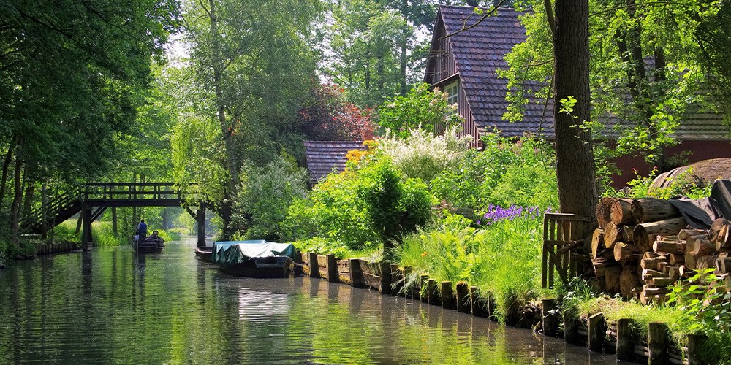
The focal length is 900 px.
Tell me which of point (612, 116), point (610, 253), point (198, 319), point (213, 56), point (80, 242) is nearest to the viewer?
point (610, 253)

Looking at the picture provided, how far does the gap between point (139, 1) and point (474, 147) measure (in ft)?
41.5

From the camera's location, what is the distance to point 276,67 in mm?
41438

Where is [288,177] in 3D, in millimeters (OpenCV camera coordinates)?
(-3164, -195, 37000)

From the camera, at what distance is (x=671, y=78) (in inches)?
811

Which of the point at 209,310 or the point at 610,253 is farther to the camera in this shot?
the point at 209,310

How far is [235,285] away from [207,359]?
43.6 ft

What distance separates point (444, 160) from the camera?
2577 centimetres

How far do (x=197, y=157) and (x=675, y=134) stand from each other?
74.7 ft

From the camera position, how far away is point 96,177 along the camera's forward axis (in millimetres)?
33156

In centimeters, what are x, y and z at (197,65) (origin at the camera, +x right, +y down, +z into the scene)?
(-763, -533, 4100)

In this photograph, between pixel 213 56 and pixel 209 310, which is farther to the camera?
pixel 213 56

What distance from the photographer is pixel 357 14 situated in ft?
200

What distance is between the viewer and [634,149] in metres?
15.1

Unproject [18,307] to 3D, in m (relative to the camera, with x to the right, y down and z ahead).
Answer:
(-6.81, 2.46, 17.72)

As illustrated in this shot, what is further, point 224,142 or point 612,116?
point 224,142

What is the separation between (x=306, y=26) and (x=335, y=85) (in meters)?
6.06

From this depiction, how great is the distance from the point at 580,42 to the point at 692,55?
7.33 metres

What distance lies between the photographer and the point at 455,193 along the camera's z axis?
2259cm

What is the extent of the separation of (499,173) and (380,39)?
37.8m

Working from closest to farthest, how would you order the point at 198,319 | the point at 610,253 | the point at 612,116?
the point at 610,253
the point at 198,319
the point at 612,116

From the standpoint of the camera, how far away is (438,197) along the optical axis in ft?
75.6

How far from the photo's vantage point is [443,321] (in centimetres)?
1495
